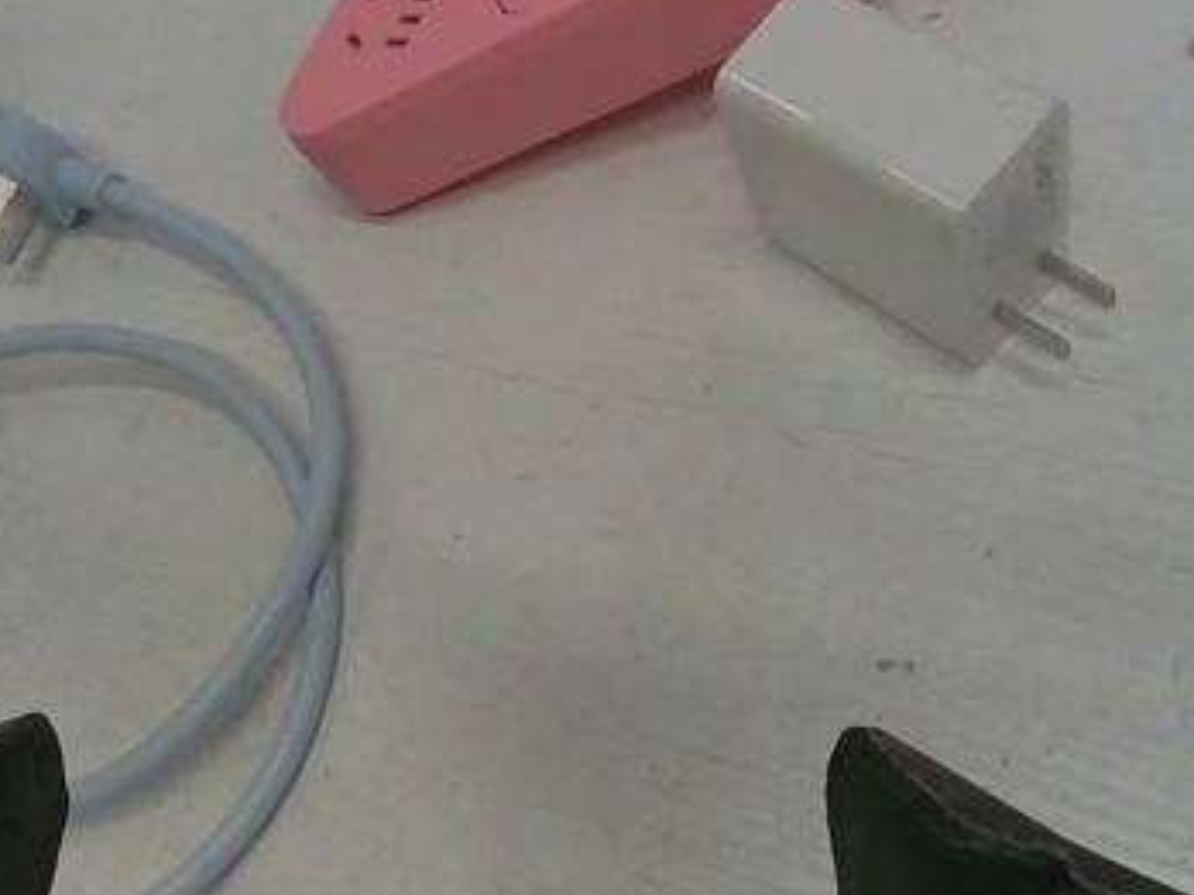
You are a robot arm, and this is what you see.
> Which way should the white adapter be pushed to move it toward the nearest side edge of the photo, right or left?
right
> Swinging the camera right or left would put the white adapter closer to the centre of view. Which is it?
right
